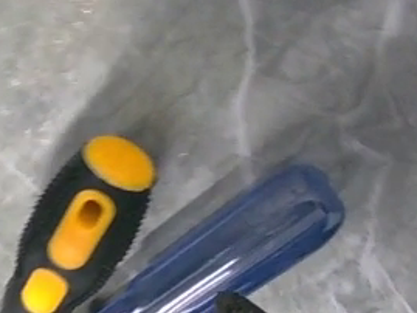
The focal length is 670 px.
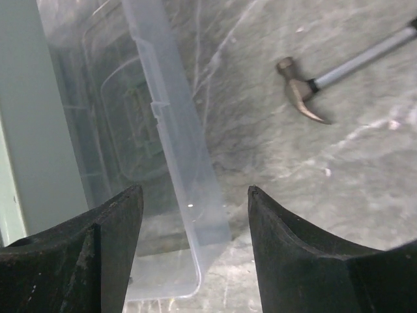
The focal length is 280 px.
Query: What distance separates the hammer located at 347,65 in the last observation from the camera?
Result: 10.7 inches.
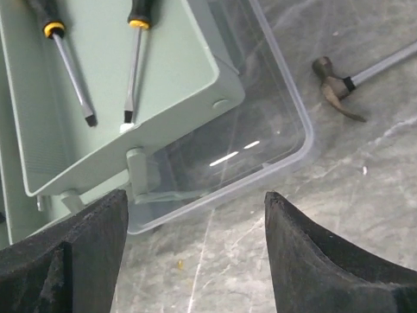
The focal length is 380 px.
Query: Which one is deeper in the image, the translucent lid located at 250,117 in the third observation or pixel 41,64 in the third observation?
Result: The translucent lid located at 250,117 in the third observation.
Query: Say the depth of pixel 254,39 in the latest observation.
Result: 18.1 inches.
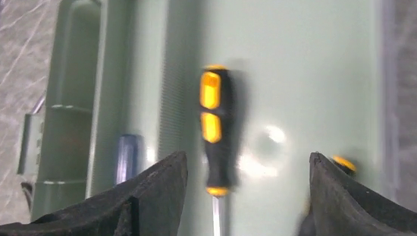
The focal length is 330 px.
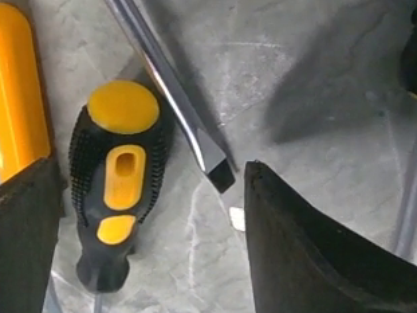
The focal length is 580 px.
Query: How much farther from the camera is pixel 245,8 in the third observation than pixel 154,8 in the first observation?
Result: 12.3 inches.
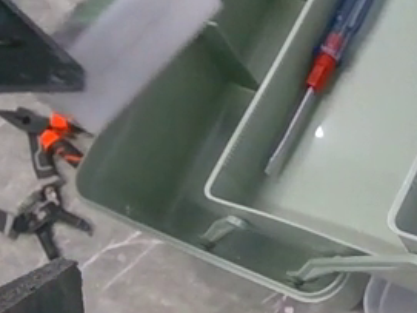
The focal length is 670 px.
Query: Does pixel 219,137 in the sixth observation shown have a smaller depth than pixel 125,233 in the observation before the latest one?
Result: No.
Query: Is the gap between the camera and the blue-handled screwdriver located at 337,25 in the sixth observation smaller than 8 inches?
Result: No.
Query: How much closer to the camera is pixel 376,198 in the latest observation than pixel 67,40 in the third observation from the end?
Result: 5.2 inches.
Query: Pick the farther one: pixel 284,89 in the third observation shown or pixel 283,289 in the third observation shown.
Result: Pixel 284,89 in the third observation shown.
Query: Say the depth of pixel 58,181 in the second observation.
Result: 9.6 inches.
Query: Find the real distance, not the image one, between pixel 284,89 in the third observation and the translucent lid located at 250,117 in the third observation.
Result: 2.0 inches.
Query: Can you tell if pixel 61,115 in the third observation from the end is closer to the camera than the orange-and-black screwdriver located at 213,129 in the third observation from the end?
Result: No.
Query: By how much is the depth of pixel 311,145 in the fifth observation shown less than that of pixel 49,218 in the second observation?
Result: 2.8 inches.
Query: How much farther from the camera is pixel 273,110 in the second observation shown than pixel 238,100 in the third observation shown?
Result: 3.2 inches.
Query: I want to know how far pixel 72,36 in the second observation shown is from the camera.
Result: 18.8 inches.
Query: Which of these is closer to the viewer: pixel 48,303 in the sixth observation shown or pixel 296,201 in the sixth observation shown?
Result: Pixel 48,303 in the sixth observation shown.
